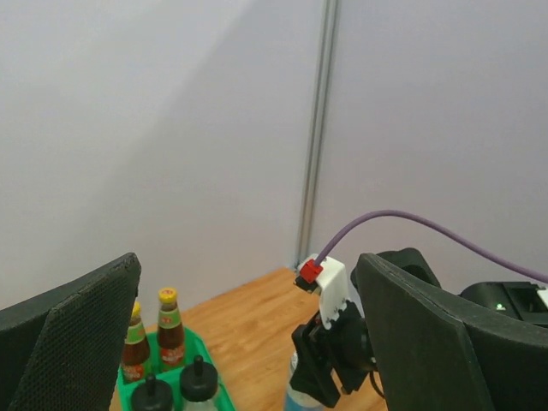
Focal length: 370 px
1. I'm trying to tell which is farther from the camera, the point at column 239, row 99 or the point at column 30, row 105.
It would be the point at column 239, row 99.
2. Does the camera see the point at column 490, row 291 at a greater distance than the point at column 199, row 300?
No.
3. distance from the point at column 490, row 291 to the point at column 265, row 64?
Around 65.2 cm, point to point.
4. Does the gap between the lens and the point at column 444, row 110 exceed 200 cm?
No.
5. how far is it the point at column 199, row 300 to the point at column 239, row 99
Around 49.5 cm, point to point.
